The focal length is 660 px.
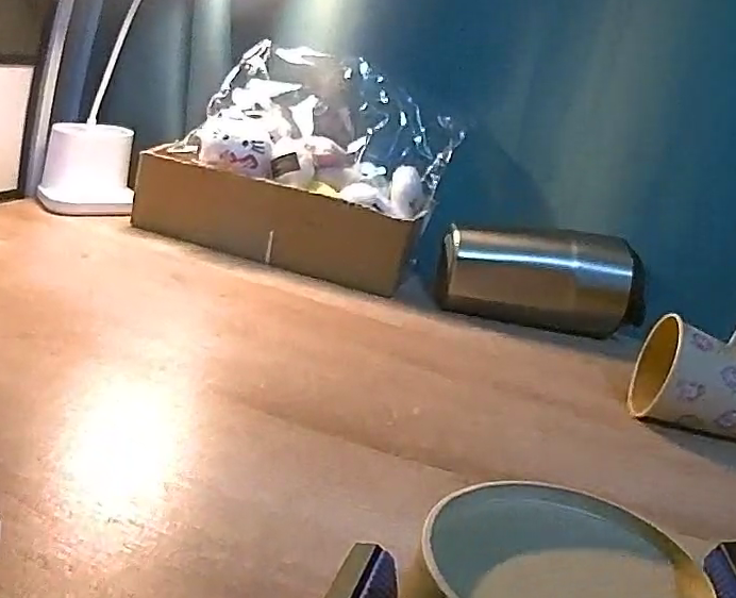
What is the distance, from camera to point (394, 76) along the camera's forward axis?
1.963ft

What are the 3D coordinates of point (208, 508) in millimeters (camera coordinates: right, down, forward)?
(-60, 72, 226)

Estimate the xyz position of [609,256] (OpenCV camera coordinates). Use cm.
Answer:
(19.5, -3.7, 51.2)

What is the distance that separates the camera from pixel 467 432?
32.3cm

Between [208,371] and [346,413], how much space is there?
0.075 m

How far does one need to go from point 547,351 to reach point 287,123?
296mm

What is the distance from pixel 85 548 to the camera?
0.190 meters

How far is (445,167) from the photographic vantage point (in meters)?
0.613

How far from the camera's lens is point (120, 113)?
645mm

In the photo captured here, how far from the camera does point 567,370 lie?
44.5cm

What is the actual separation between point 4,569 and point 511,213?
0.541 meters

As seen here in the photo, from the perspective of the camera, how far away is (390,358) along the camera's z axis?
0.402 m

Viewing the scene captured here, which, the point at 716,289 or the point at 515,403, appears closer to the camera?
the point at 515,403

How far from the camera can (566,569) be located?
101 mm

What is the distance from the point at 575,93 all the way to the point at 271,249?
1.000 feet

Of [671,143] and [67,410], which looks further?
[671,143]

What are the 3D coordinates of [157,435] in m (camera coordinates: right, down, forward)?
(-0.091, 0.053, 0.264)

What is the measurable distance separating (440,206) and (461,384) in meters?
0.279

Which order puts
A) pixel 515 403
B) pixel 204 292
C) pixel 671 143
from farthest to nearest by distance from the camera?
pixel 671 143, pixel 204 292, pixel 515 403

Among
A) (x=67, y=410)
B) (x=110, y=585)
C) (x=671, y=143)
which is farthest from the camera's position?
(x=671, y=143)

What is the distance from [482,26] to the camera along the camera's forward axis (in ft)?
1.872

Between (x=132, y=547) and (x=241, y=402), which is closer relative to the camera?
(x=132, y=547)

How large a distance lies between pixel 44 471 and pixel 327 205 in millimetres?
335
